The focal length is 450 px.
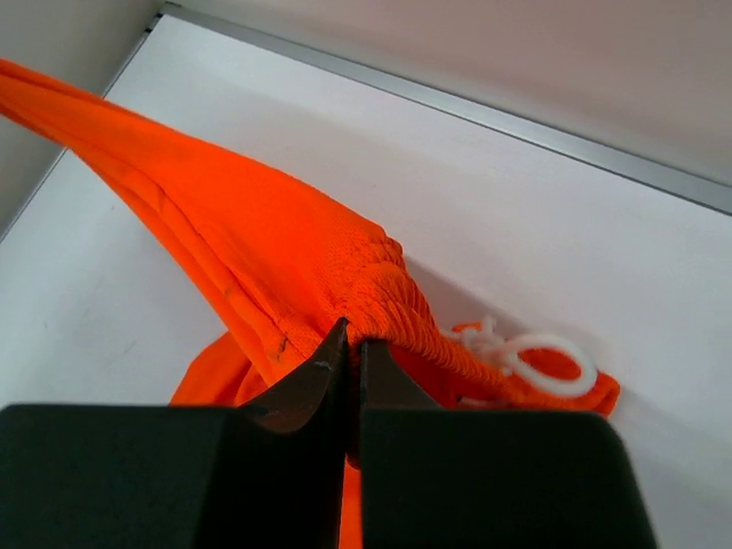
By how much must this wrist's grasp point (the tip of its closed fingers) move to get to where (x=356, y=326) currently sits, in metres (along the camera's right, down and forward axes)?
(0.000, -0.003, -0.015)

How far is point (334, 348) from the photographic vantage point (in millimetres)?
115

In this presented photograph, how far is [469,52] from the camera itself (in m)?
0.40

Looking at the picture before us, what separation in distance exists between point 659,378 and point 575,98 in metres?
0.24

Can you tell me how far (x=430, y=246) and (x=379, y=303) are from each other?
29.9cm

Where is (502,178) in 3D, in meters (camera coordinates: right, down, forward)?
(0.122, -0.089, 0.431)

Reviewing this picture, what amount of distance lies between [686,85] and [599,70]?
0.191 feet

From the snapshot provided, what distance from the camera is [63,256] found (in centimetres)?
59.3

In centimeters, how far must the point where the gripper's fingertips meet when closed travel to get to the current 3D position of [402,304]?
1.7

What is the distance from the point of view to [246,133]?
1.815 feet

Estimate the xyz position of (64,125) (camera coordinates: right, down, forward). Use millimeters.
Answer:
(-195, -91, 277)

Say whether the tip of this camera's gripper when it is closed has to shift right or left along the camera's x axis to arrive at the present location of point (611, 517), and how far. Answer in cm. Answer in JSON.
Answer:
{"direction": "right", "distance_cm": 2.1}

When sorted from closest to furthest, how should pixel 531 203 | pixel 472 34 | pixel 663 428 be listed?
pixel 663 428
pixel 472 34
pixel 531 203

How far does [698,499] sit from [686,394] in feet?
0.24

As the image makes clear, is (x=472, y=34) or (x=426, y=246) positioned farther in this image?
(x=426, y=246)

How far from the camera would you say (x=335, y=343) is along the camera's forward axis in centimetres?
11.8

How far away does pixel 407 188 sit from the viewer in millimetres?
461

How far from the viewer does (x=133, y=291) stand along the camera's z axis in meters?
0.54

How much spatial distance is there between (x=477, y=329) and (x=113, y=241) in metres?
0.47

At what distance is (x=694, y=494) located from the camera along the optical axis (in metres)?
0.32

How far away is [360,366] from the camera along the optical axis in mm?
105

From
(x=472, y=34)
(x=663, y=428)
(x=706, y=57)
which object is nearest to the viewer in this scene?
(x=706, y=57)

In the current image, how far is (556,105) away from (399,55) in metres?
0.17

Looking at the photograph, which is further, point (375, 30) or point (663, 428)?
point (375, 30)

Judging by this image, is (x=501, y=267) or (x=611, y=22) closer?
(x=611, y=22)

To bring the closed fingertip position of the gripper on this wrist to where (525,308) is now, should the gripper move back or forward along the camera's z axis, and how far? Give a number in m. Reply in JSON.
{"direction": "forward", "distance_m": 0.240}

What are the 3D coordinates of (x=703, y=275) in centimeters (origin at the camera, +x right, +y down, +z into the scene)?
(26.1, 0.3, 35.4)
